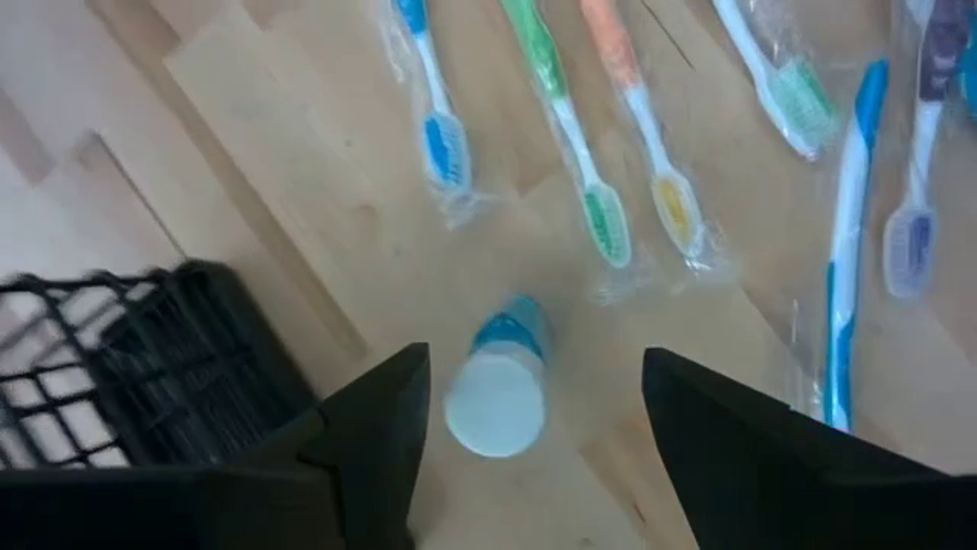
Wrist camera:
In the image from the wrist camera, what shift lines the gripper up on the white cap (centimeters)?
1.0 centimeters left, 0.5 centimeters down
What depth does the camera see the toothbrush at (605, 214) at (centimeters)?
19.1 centimeters
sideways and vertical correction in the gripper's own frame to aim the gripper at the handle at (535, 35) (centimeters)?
0.6 centimeters right, 7.9 centimeters up
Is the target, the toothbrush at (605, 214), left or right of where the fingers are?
right
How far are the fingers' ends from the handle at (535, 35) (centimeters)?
13.8 centimeters
